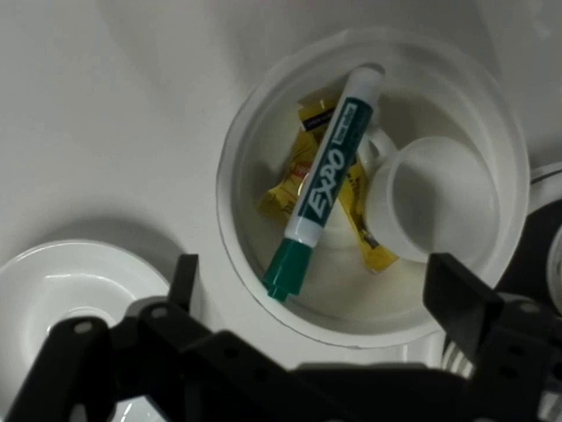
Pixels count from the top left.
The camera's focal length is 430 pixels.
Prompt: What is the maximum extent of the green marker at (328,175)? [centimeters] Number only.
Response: 12

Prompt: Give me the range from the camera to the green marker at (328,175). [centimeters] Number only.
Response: 19

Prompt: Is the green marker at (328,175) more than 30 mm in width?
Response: no

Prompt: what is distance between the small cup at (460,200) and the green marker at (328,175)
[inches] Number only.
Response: 3

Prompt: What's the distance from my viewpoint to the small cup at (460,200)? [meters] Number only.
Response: 0.20

